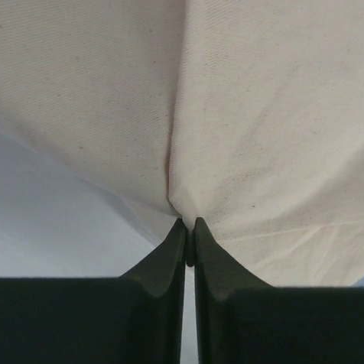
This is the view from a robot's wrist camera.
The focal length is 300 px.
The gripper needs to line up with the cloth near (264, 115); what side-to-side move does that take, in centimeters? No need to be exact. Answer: Right by 4 centimeters.
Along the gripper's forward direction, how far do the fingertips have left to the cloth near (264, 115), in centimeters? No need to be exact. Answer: 6 centimeters.
